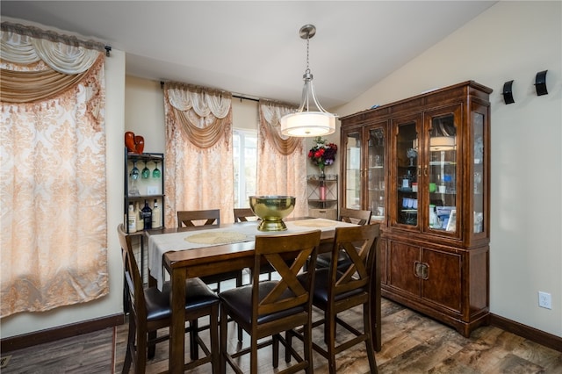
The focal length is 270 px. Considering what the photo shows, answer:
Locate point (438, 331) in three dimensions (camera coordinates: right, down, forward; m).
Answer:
(1.37, 1.25, 2.38)

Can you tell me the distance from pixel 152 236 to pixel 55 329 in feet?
4.02

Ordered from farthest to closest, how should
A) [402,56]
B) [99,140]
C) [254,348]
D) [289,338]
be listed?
1. [402,56]
2. [99,140]
3. [289,338]
4. [254,348]

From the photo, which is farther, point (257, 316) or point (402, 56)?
point (402, 56)

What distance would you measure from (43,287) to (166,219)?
1186 mm

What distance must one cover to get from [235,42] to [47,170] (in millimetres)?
1925

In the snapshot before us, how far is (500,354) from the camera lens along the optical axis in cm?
207

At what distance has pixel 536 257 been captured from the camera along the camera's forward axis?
2.27 m

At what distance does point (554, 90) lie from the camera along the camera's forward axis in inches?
85.2

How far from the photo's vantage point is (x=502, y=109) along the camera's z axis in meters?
2.46

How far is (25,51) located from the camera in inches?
81.0

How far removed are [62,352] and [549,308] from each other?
3.80 meters

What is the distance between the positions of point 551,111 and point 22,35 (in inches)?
162

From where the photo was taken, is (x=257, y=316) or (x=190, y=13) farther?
(x=190, y=13)

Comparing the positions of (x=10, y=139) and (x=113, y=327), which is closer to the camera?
(x=10, y=139)

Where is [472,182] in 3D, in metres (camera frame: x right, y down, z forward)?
(1.65, -0.04, 2.36)

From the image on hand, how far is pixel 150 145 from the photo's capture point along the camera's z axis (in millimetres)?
3172

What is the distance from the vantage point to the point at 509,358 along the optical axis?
2.02 meters

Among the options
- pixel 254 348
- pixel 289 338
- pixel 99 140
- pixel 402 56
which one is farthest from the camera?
pixel 402 56

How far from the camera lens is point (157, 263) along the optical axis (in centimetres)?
165

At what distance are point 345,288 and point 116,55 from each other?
2726 mm

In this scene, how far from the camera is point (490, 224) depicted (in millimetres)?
2531

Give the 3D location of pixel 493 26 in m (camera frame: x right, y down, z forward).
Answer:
(1.93, -1.46, 2.50)
